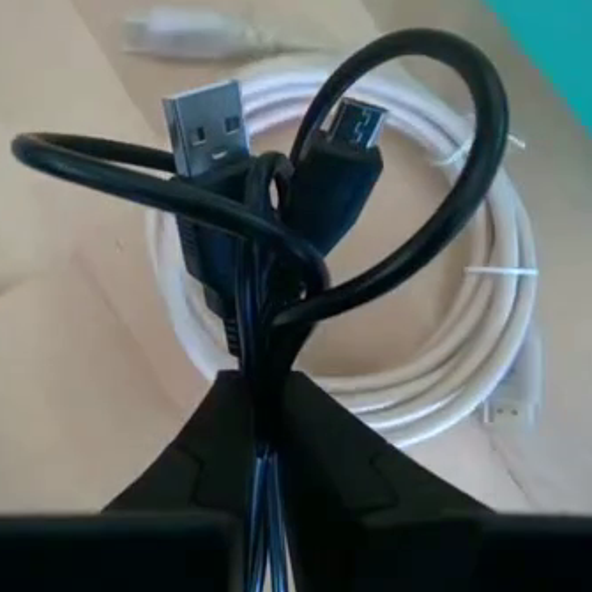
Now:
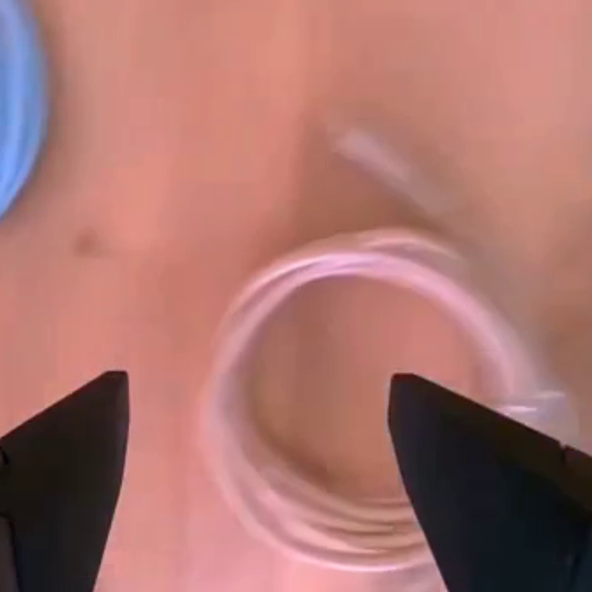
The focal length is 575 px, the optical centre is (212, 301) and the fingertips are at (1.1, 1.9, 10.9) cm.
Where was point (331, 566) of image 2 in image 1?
[418, 439]
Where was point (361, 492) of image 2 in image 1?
[405, 354]
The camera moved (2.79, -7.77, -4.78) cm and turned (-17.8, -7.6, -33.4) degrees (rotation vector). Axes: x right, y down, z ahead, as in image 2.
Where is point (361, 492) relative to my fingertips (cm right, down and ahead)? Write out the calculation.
Same point in image 1: (405, 354)
Lens distortion: small
Corrected for the turn = (405, 354) rotated by (17.8, 7.6, 33.4) degrees = (475, 307)
Disparity in y = 307 - 492 = -185 px
Pixels from centre = 307 - 301 = 6 px
Depth = (focal length * move down - pixels from centre * move ahead) / disparity = (575 * (-7.77) - 6 * (-4.78)) / (-185) = (-4467.75 - (-28.68)) / (-185) = -4439.07 / (-185) = 24.0 cm
Right of the camera = (x - centre x) * depth / focal length = (361 - 212) * 24.0 / 575 = 6.2 cm
Down from the camera = (y - centre y) * depth / focal length = (492 - 301) * 24.0 / 575 = 8.0 cm
From the fingertips = (right, down, depth) - fingertips = (6.2, 8.0, 24.0) - (1.1, 1.9, 10.9) = (5.1, 6.1, 13.1) cm
If I closed now, would that point be between the fingertips? no
